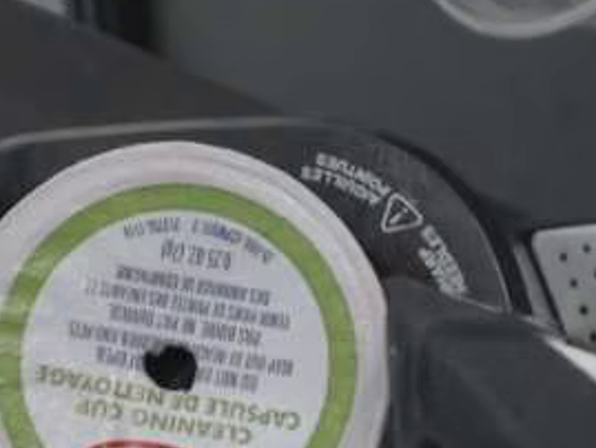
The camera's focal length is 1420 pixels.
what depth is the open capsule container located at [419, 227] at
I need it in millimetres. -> Its depth is about 200 mm.
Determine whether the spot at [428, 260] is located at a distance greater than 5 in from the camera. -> yes
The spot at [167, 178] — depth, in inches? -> The depth is 5.2 in.
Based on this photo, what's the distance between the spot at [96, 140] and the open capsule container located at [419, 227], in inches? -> Around 2.1 in.
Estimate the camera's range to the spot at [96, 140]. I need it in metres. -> Looks like 0.217 m.
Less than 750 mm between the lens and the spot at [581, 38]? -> yes
